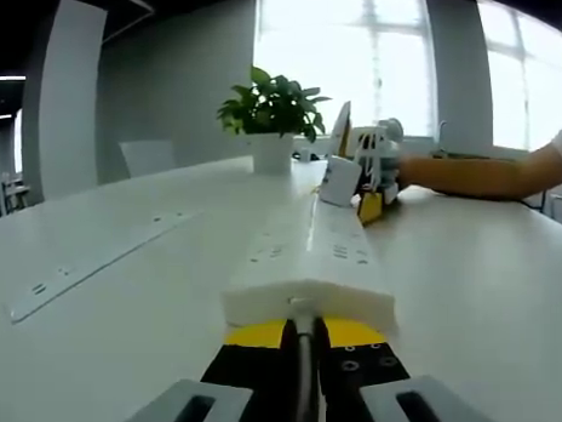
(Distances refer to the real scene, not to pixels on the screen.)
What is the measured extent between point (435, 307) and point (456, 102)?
250.2 centimetres

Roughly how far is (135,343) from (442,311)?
0.604ft

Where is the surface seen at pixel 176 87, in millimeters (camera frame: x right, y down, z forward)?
(-1149, -1301, 2379)

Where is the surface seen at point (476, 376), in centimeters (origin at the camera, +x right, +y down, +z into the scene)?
(8.9, 8.0, 7.5)

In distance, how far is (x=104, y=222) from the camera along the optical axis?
1.092 feet

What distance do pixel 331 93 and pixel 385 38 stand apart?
32.27 inches

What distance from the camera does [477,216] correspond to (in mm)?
300

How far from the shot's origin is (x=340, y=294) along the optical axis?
109 millimetres

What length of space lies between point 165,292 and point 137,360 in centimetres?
6.9

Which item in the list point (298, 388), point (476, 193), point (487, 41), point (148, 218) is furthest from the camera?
point (487, 41)

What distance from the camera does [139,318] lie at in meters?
0.137

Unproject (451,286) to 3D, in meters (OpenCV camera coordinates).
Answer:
(0.124, 0.057, 0.153)

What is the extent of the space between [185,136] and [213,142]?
1.138ft

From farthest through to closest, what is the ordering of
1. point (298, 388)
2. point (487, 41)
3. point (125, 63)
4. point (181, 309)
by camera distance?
point (125, 63) → point (487, 41) → point (181, 309) → point (298, 388)

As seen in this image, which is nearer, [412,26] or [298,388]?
[298,388]

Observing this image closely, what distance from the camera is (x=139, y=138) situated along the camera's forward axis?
2.622 meters

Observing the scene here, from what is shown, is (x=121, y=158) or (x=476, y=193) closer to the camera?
(x=476, y=193)

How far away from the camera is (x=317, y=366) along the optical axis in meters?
0.091

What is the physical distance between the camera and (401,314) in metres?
0.135

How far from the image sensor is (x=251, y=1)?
6.566 feet

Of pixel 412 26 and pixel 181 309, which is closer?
pixel 181 309

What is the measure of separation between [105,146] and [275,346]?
3675 mm

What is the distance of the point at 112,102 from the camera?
2.609 m
